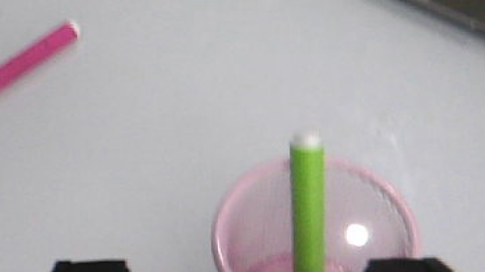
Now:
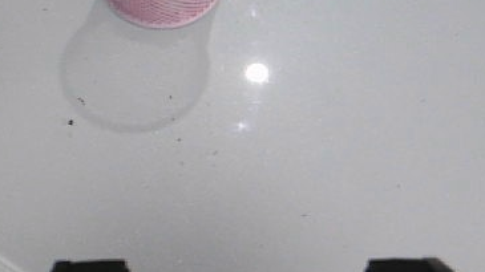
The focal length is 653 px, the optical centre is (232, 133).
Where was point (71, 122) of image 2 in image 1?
out of view
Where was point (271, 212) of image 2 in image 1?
out of view
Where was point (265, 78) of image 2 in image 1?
out of view
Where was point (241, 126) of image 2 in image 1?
out of view
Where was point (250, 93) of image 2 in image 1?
out of view
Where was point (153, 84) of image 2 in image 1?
out of view
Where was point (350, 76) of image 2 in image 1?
out of view
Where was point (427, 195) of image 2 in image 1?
out of view
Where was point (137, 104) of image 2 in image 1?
out of view
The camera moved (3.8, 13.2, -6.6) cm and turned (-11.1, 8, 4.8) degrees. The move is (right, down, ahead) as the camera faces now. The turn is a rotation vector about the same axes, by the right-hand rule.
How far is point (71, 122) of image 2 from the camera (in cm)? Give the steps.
Match in image 1: out of view, so can't triangulate
Depth ≈ 39.2 cm
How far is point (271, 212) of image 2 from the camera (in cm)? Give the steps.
Match in image 1: out of view, so can't triangulate
Depth ≈ 37.3 cm
